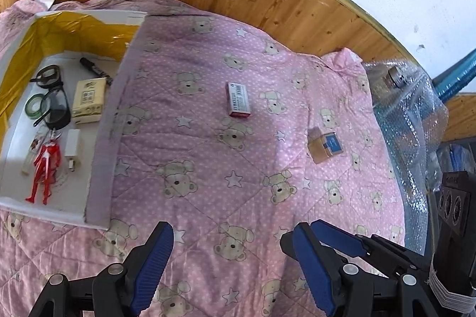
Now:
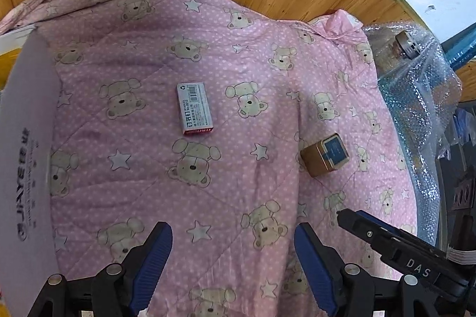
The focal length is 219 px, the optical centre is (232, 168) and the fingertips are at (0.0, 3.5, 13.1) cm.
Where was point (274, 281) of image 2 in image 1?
[285, 227]
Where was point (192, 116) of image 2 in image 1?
[237, 104]
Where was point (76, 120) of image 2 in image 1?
[152, 89]
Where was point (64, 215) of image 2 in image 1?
[131, 149]
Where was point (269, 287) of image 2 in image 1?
[281, 232]
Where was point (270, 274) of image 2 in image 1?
[282, 222]
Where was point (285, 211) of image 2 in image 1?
[295, 178]
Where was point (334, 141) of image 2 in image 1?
[332, 137]
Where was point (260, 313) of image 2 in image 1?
[272, 256]
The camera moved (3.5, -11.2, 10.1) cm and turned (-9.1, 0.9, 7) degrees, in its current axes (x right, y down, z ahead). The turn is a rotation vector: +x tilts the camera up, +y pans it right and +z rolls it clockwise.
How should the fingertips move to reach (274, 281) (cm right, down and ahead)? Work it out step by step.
In image 1: (285, 227)
Lens distortion: too large to triangulate
Depth by eye ≈ 24.6 cm
Right of the camera ≈ 5.2 cm
Down from the camera ≈ 14.3 cm
Offset = (right, down, depth) - fingertips = (5.2, 14.3, 24.6) - (0.0, 3.5, 13.1) = (5.2, 10.8, 11.5) cm
Between the fingers? no
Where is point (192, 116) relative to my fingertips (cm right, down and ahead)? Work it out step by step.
In image 1: (237, 104)
Lens distortion: small
Corrected for the turn = (237, 104) rotated by (9.1, -0.9, -7) degrees = (223, 64)
Parallax in y = 64 - 116 = -52 px
Pixels from centre = 64 - 168 = -104 px
Depth = (focal length · move down - pixels from centre · move ahead) / parallax = (219 · (-11.2) - (-104) · 10.1) / (-52) = (-2452.8 - (-1050.4)) / (-52) = -1402.4 / (-52) = 27.0 cm
Right of the camera ≈ -5.2 cm
Down from the camera ≈ -6.5 cm
Offset = (right, down, depth) - fingertips = (-5.2, -6.5, 27.0) - (0.0, 3.5, 13.1) = (-5.2, -10.0, 13.9) cm
Between the fingers? no
